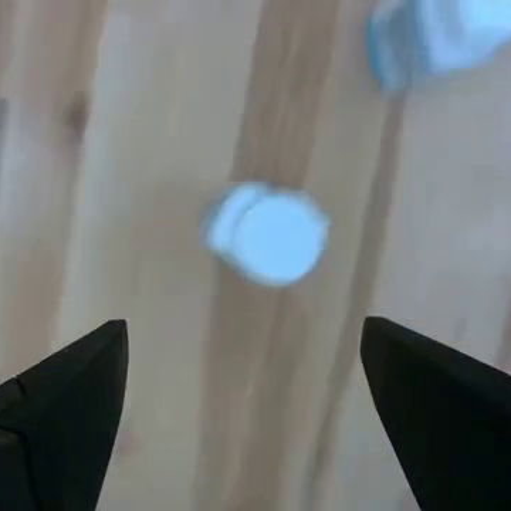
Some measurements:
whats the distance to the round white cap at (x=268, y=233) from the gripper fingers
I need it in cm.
It's 9.8 cm.
